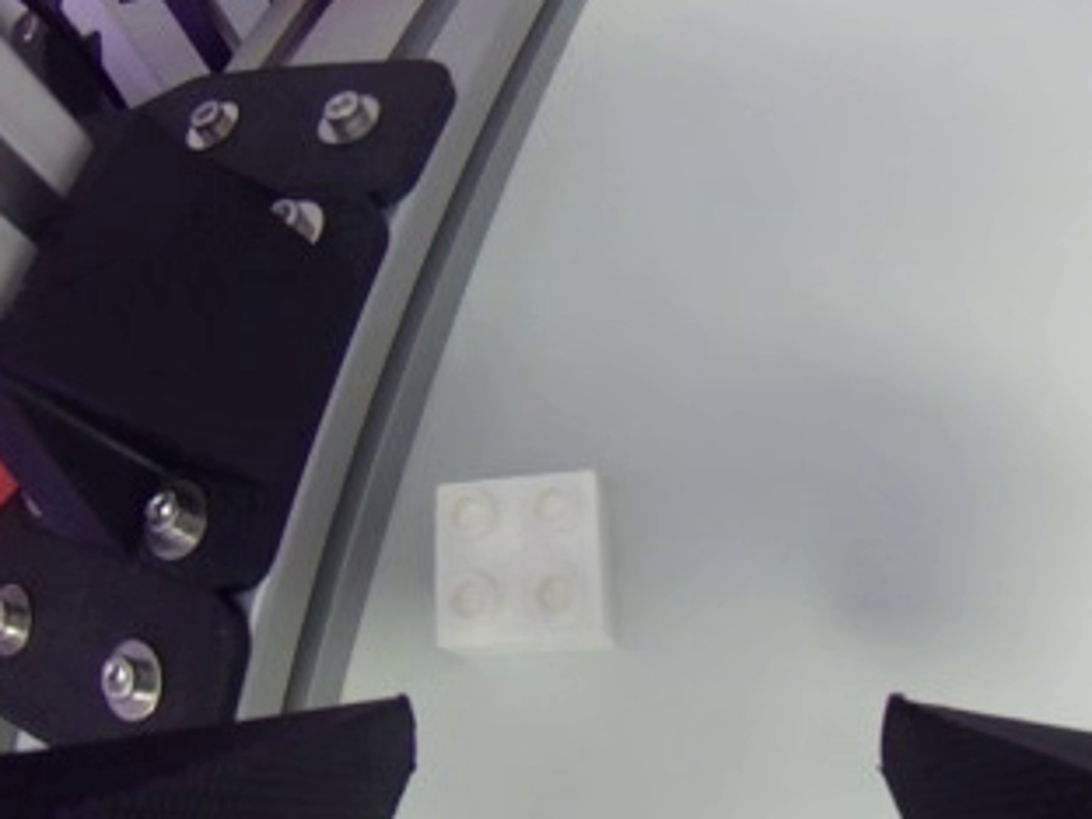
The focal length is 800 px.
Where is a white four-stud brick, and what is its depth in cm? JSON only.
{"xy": [523, 561], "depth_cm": 14.5}
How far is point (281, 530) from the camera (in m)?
0.127
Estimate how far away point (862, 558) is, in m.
0.161
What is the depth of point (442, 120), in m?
0.150
